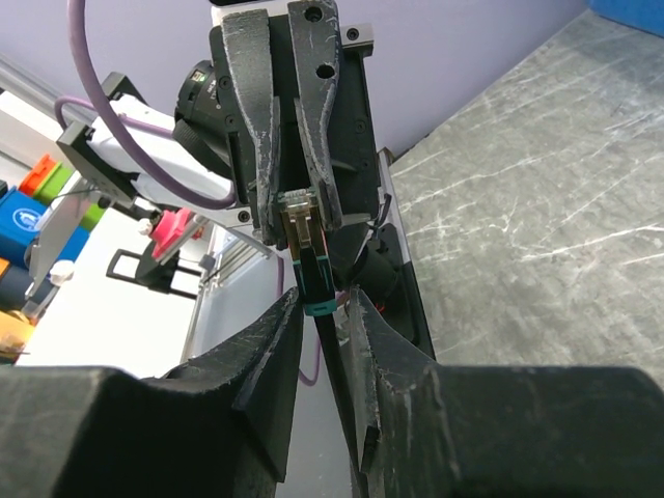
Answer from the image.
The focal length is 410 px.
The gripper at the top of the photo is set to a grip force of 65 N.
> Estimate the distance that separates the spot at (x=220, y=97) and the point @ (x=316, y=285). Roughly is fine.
115 millimetres.
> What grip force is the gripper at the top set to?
It is set to a grip force of 65 N.
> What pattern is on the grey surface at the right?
Pale, marble-like veins
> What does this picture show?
A close view of two robot grippers meeting at a small connector on a dark cable, with a grey surface on the right and a white table with colourful items on the left.
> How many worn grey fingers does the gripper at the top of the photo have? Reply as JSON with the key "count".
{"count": 2}
